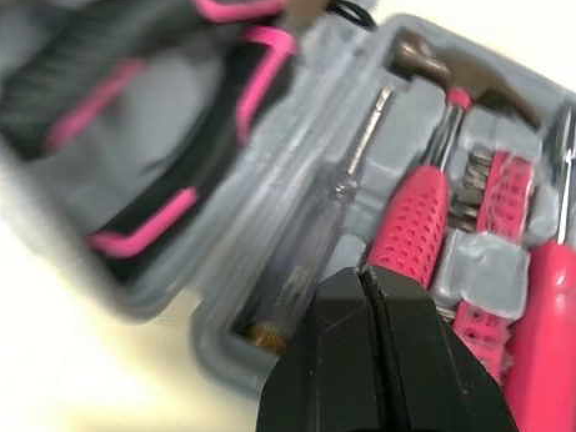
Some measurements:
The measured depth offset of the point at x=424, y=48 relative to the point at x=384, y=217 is fifty-six millimetres.
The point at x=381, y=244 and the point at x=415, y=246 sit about eleven millimetres from each other.
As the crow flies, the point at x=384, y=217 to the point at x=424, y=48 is one hundred millimetres.
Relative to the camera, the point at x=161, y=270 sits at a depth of one hundred forty millimetres.
